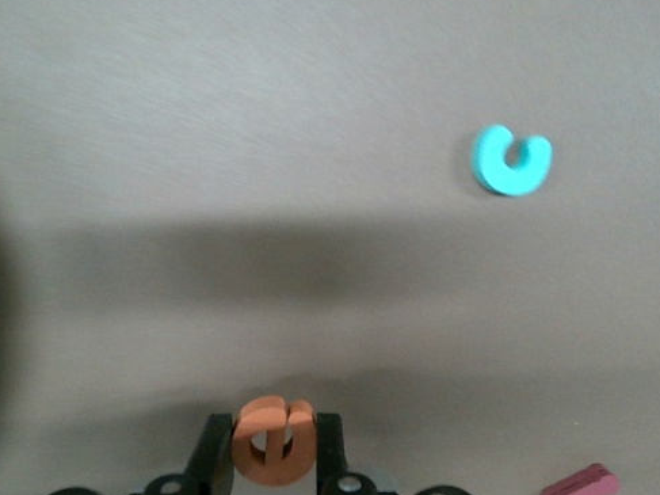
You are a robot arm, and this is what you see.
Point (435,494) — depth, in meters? ~0.112 m
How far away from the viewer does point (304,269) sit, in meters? ~0.181 m
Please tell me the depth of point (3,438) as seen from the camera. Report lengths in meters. ~0.174 m
